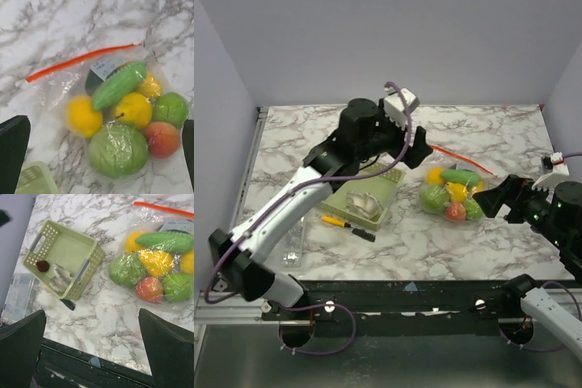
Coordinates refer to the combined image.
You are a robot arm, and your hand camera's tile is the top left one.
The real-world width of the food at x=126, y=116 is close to 6.4 centimetres.
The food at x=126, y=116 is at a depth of 43.3 centimetres.
